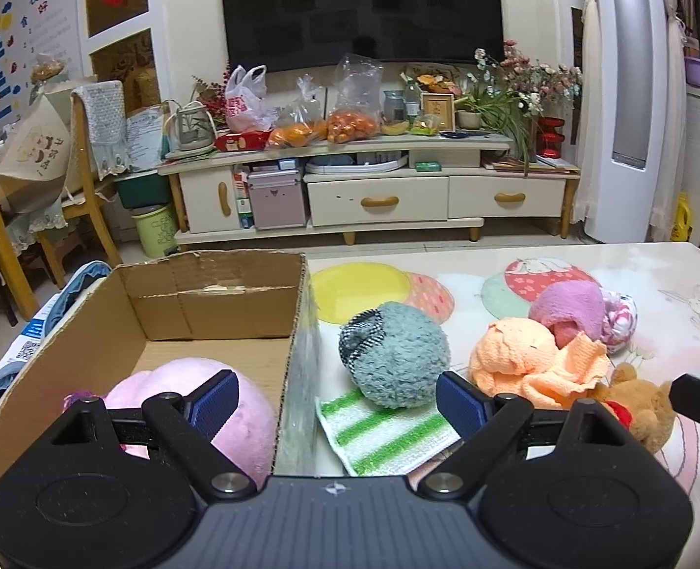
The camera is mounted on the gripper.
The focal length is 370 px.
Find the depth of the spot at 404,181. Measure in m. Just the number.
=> 1.242
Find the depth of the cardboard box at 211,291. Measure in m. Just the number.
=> 0.346
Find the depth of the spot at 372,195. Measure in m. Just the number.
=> 1.269
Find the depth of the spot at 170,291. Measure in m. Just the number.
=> 0.348
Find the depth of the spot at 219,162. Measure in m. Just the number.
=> 1.215
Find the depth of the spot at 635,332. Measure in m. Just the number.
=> 0.330
